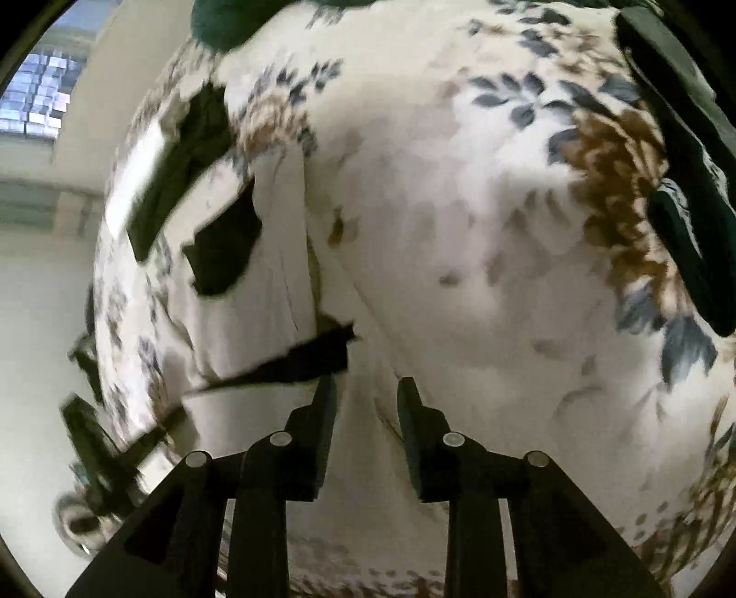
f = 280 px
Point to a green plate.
Green plate not found

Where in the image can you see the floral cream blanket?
(460, 193)

